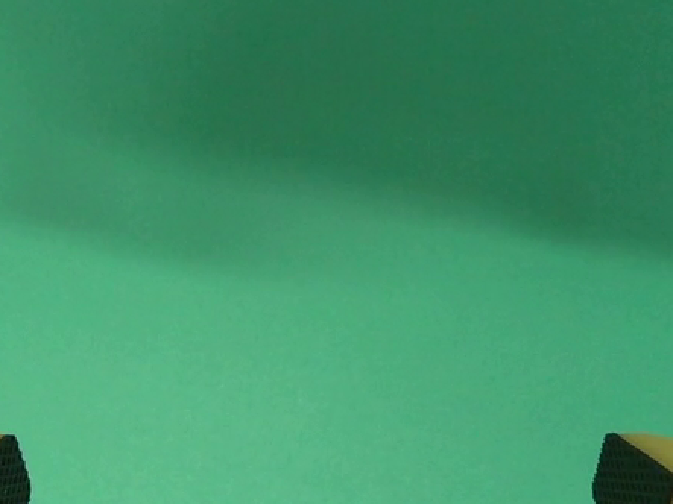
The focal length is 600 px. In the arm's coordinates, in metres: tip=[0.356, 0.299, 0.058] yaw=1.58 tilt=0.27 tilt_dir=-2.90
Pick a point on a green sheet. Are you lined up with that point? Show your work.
Green sheet: at (366, 207)
Going straight down, the gripper lands at: (323, 351)
Gap right in the picture ≈ 0.009 m
Gap up in the picture ≈ 0.034 m
Picture right, in the arm's axes = (cos(yaw), sin(yaw)) = (cos(1.58), sin(1.58)) = (-0.009, 1.000)
Picture up, in the arm's axes = (-sin(yaw), cos(yaw)) = (-1.000, -0.009)
Move = gap right * picture right + gap up * picture up = 0.009 * (-0.009, 1.000) + 0.034 * (-1.000, -0.009) = (-0.034, 0.009) m
Target = tip + move = (0.356, 0.299) + (-0.034, 0.009) = (0.322, 0.308) m
Length of the move = sqrt((-0.034)^2 + 0.009^2) = 0.035 m
Lined up (within 0.02 m)? 0.035 >= 0.02, so no
